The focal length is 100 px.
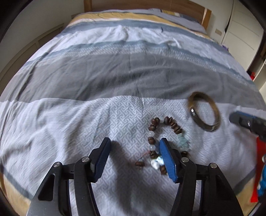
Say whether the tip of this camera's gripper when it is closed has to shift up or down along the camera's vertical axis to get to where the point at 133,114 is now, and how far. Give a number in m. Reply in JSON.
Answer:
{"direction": "up", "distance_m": 0.033}

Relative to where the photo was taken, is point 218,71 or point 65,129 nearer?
point 65,129

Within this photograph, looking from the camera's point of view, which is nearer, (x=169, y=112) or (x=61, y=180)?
(x=61, y=180)

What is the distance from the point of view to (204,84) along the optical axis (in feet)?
0.646

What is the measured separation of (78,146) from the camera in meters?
0.111

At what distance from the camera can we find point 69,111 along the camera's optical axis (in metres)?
0.136

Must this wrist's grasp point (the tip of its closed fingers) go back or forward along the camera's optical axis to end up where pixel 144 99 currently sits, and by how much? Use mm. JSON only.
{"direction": "forward", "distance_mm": 25}

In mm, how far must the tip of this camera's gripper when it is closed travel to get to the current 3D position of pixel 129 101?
57

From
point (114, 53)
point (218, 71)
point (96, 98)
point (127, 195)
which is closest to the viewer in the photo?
point (127, 195)

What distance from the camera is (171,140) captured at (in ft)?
0.407

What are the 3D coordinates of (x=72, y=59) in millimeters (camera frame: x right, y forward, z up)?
(-176, 217, 152)

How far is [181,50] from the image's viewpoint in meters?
0.295

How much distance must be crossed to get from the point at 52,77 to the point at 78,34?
0.455m

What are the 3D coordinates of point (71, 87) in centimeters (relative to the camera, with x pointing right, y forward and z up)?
(-12.1, 16.0, 4.8)

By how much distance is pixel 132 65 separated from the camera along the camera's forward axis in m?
0.201

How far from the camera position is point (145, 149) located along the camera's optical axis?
4.56 inches

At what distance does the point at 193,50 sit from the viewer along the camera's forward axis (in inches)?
12.97

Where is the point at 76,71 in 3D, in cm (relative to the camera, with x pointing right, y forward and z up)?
(-13.1, 18.6, 9.3)

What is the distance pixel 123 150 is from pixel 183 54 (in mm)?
335

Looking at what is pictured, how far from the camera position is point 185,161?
0.070m

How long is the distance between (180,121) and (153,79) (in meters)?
0.092

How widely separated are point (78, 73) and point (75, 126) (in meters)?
0.122

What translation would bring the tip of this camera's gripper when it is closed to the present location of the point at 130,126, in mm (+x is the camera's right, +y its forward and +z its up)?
(-6, 0, 18)

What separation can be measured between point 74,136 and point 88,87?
0.089 m

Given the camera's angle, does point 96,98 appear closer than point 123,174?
No

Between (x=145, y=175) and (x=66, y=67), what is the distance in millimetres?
279

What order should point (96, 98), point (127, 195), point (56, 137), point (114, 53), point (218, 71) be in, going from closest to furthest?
point (127, 195)
point (56, 137)
point (96, 98)
point (114, 53)
point (218, 71)
